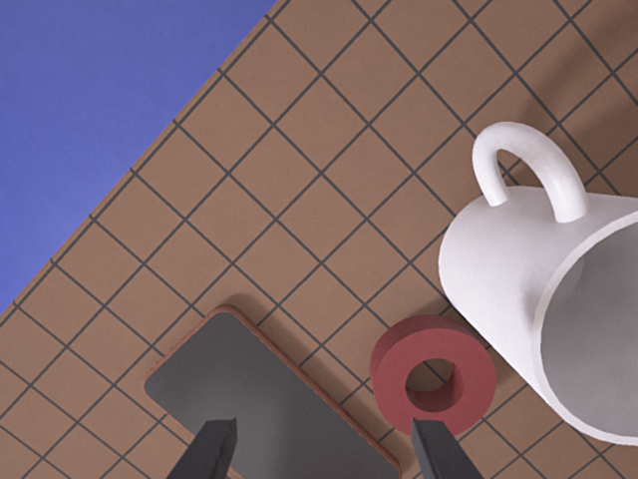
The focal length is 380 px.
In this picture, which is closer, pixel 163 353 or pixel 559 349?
pixel 559 349

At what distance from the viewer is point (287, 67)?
189 millimetres

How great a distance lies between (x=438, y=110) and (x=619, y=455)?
0.237m

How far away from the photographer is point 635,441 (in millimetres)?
126

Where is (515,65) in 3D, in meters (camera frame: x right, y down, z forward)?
(0.098, -0.087, 0.189)

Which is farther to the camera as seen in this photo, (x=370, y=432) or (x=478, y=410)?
(x=370, y=432)

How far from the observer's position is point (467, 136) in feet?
0.643

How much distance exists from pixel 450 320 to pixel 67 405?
0.750ft

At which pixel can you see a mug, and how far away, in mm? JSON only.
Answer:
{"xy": [522, 271], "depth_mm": 129}

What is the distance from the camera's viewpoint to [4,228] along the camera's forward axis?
1.013 meters

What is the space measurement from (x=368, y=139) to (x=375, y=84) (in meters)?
0.027

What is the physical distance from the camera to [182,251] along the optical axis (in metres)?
0.207

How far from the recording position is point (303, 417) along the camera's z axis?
0.715ft

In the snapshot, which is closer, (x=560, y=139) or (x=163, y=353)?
(x=560, y=139)

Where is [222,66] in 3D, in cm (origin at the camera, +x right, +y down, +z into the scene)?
(-4.8, -8.6, 18.9)

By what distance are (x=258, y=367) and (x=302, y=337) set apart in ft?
0.096

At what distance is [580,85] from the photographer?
0.628 feet

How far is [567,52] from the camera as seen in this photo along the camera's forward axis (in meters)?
0.188

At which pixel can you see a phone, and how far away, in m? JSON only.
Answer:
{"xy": [262, 404], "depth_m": 0.216}
